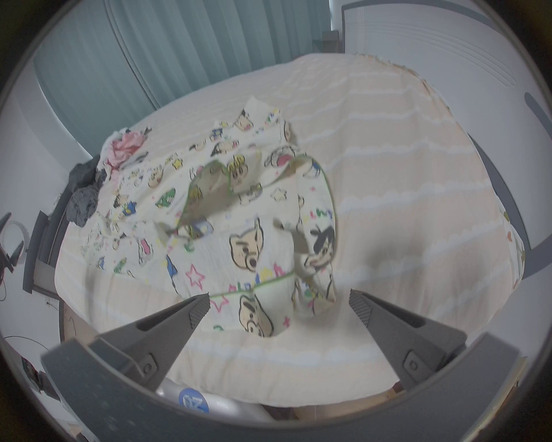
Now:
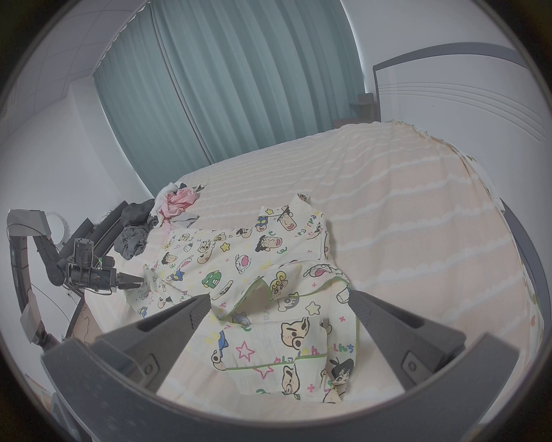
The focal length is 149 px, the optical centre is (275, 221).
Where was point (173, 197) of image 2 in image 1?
[118, 144]
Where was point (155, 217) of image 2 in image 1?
[103, 170]
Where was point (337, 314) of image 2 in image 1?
[306, 187]
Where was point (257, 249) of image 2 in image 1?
[212, 155]
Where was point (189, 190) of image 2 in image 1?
[135, 132]
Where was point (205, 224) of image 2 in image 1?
[155, 155]
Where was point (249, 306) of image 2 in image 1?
[208, 208]
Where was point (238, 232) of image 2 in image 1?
[191, 148]
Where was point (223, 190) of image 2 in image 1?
[173, 124]
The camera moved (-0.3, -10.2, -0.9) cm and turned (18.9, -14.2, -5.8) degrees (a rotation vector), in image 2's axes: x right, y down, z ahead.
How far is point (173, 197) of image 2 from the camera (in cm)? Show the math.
Same point in image 1: (118, 144)
Lens distortion: too large to triangulate
Depth by eye ≈ 65.9 cm
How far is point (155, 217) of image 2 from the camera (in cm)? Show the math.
Same point in image 1: (103, 170)
Lens distortion: too large to triangulate
Depth by eye ≈ 63.9 cm
